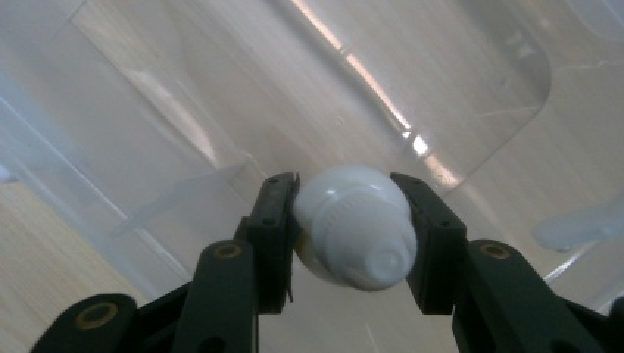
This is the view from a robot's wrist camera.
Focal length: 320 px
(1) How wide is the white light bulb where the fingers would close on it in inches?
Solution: About 1.0 in.
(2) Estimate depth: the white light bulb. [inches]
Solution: About 2.9 in.
